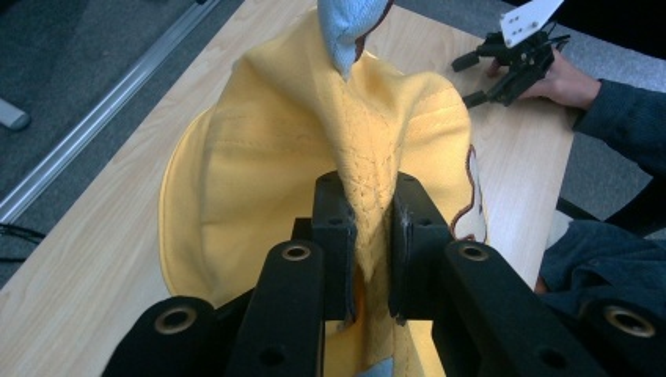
**Question:** depth from camera for the blue ear near (346,27)
Tell me briefly.
**Answer:** Roughly 8.8cm.

**Question:** Give the depth of the spot at (87,360) relative to the camera. Tell me briefly.
**Answer:** 39.0cm or so.

**Question:** How far away does the spot at (145,30) sit from the point where this was shot? Tell me briefly.
**Answer:** I'd estimate 139.1cm.

**Question:** At what distance from the camera does the spot at (96,150) appear? Tell me briefly.
**Answer:** It's roughly 118.3cm from the lens.

**Question:** Based on this photo, what's the distance between the spot at (506,322) and the spot at (154,54)? Tell me briefly.
**Answer:** Straight line: 157.8cm.

**Question:** Depth estimate for the spot at (154,54), please. Tell me briefly.
**Answer:** 134.0cm from the camera.

**Question:** distance from camera to the spot at (506,322)? Tell me briefly.
**Answer:** The depth is 5.4cm.

**Question:** How far does the camera sit from the spot at (610,261)? Tell me briefly.
**Answer:** Looks like 45.0cm.

